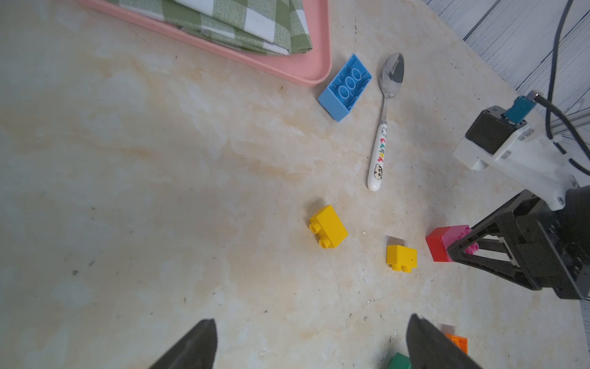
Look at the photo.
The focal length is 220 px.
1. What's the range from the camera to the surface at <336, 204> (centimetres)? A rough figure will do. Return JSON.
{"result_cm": 22}
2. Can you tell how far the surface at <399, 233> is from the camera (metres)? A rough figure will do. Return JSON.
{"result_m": 0.25}
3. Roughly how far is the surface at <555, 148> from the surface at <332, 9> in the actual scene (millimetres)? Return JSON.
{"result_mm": 262}
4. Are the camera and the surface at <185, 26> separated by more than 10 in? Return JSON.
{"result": false}
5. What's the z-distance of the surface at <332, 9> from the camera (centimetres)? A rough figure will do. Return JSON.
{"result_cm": 28}
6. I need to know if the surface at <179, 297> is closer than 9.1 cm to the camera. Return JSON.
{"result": false}
